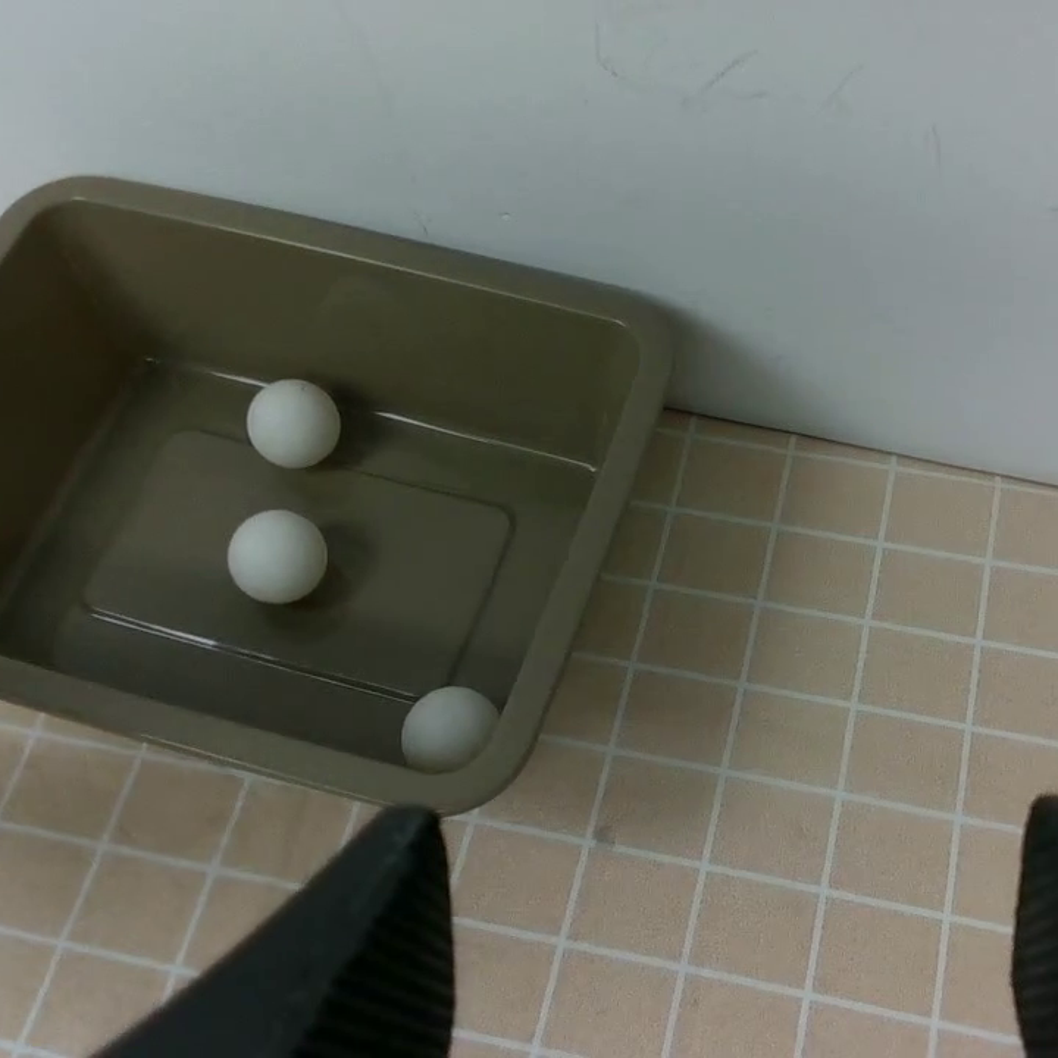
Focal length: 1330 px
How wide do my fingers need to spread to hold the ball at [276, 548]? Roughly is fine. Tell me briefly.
Looks like 0.04 metres.
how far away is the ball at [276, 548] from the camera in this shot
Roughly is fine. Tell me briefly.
Looks like 0.56 metres.
